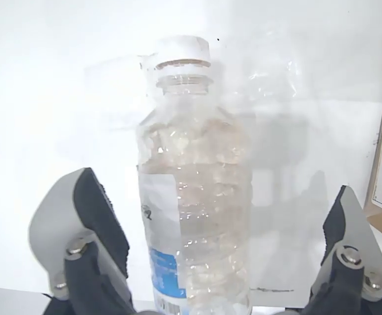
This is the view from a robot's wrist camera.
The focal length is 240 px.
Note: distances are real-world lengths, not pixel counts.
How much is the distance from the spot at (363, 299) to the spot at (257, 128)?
12 centimeters

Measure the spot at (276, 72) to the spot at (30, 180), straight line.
21 centimeters

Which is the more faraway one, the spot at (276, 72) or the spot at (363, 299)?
the spot at (276, 72)

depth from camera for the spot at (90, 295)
7 centimeters

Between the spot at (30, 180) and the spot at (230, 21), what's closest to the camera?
the spot at (230, 21)

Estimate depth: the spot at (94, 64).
17 centimeters

